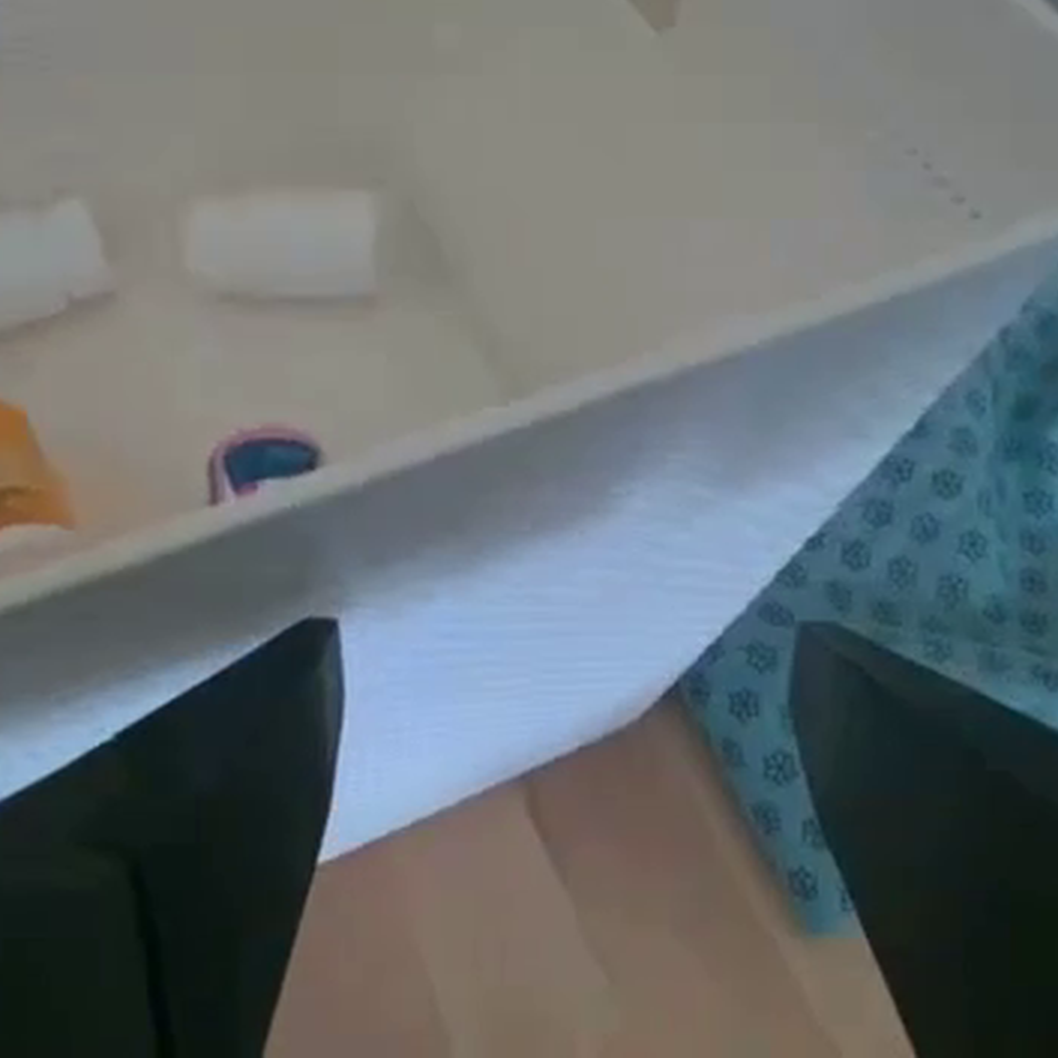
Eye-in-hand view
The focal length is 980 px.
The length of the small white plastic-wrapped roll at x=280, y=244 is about 7.0 cm.
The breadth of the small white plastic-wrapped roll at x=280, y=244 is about 3.8 cm.
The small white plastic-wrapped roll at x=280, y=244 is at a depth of 35.1 cm.
